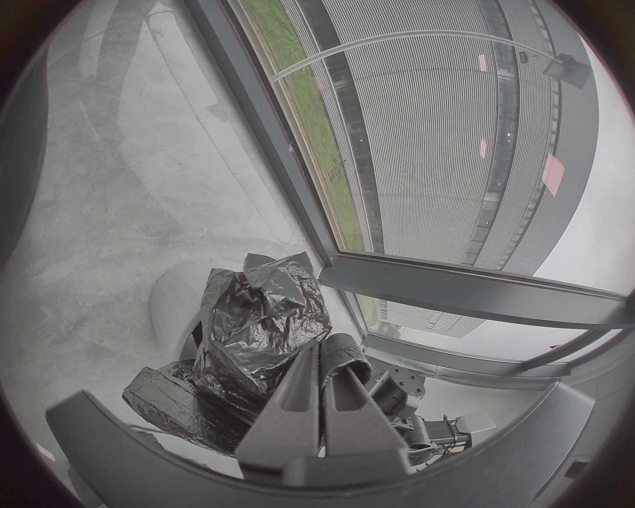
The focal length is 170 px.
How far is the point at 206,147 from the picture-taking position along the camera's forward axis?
293 mm

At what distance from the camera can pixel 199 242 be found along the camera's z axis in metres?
0.326

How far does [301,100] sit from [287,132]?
0.103m

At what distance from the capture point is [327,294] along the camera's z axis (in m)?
0.912

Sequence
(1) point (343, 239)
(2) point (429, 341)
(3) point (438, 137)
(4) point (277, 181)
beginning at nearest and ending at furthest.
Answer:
1. (3) point (438, 137)
2. (4) point (277, 181)
3. (1) point (343, 239)
4. (2) point (429, 341)

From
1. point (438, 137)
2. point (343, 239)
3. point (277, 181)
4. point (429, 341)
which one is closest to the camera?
point (438, 137)

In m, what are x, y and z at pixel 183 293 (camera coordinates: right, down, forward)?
(-0.283, 0.080, 0.299)

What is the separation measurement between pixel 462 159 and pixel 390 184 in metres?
0.204

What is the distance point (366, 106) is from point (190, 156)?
0.396 m

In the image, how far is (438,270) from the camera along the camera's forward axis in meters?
0.597

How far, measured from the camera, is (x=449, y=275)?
1.869 ft

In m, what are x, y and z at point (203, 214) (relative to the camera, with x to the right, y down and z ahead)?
(-0.246, -0.088, 0.324)

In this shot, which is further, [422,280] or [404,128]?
[422,280]

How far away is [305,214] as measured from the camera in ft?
1.894

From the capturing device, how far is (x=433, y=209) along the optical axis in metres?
0.442

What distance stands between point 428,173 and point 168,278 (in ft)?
2.114

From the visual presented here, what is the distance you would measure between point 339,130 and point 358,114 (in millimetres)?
66

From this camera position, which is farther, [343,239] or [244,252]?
[343,239]

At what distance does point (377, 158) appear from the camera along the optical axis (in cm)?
40.5

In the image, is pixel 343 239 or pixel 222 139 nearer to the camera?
pixel 222 139

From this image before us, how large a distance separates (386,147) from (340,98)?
0.532 ft

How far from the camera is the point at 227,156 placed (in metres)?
0.340

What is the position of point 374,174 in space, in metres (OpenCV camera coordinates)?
(0.159, -0.229, 0.444)
